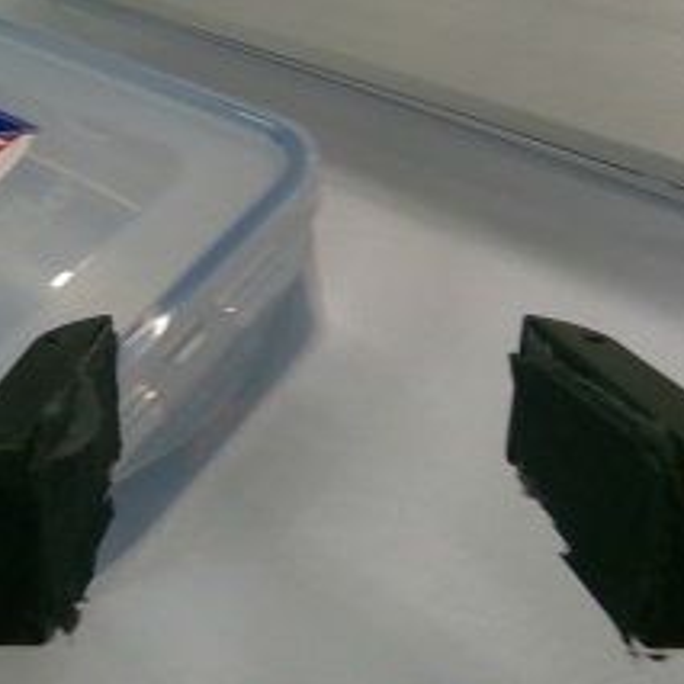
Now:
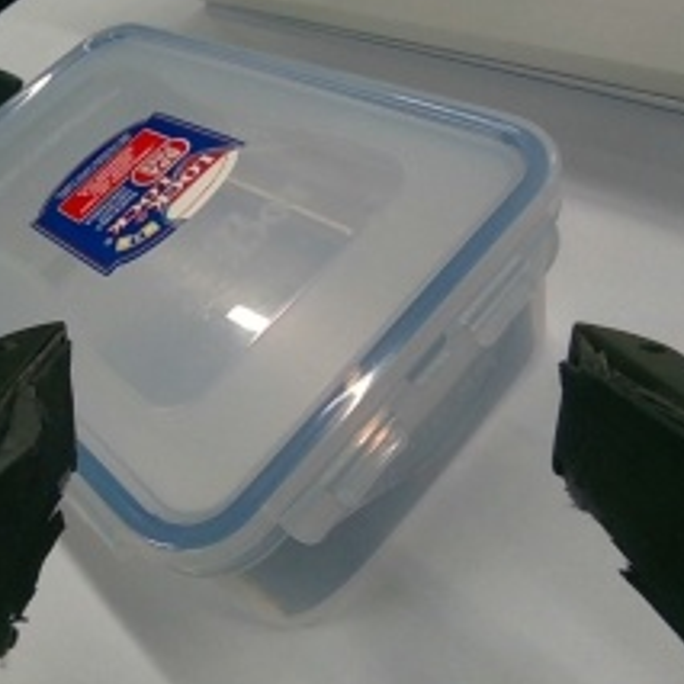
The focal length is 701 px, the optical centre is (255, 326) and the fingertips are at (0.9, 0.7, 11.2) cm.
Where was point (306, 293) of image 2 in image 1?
[79, 277]
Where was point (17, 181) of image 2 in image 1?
out of view
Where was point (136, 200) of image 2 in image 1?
out of view
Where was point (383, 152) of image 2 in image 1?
[166, 145]
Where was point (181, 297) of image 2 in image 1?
out of view
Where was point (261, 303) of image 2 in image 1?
[35, 286]
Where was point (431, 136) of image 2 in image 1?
[211, 132]
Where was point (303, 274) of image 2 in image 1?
[78, 259]
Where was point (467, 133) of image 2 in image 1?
[242, 130]
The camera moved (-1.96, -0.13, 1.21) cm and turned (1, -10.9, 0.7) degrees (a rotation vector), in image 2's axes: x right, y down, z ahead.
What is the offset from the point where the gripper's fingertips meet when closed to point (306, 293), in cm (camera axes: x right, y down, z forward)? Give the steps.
Match in image 1: (79, 277)
Lens distortion: small
Without the rotation = (79, 277) rotated by (-1, 10.9, -0.7) degrees = (216, 292)
Shift in x = 216 - 306 = -90 px
Pixels from centre = 216 - 255 = -39 px
Depth = (focal length * move right - pixels from centre * move ahead) / shift = (701 * (-1.96) - (-39) * 1.21) / (-90) = (-1373.96 - (-47.19)) / (-90) = -1326.77 / (-90) = 14.7 cm
Right of the camera = (x - centre x) * depth / focal length = (306 - 255) * 14.7 / 701 = 1.1 cm
Down from the camera = (y - centre y) * depth / focal length = (293 - 326) * 14.7 / 701 = -0.7 cm
From the fingertips = (right, down, depth) - fingertips = (1.1, -0.7, 14.7) - (0.9, 0.7, 11.2) = (0.2, -1.4, 3.5) cm
Between the fingers? no
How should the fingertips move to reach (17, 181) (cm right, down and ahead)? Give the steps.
Match in image 1: out of view, so can't triangulate
Depth: about 21.4 cm
Right of the camera = (x - centre x) * depth / focal length = (17 - 255) * 21.4 / 701 = -7.3 cm
Down from the camera = (y - centre y) * depth / focal length = (181 - 326) * 21.4 / 701 = -4.4 cm
From the fingertips = (right, down, depth) - fingertips = (-7.3, -4.4, 21.4) - (0.9, 0.7, 11.2) = (-8.2, -5.1, 10.2) cm
Between the fingers? no
